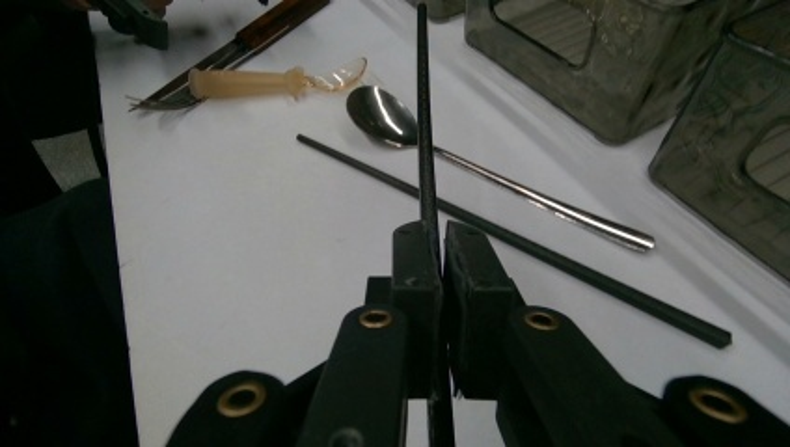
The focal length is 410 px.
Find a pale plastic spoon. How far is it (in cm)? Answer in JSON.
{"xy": [213, 82], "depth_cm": 27.9}
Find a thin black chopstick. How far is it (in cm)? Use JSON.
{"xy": [695, 326], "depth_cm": 15.7}
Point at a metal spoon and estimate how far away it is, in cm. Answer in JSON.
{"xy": [379, 114], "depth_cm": 23.8}
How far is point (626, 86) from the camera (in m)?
0.201
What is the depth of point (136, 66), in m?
0.336
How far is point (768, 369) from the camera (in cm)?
14.9
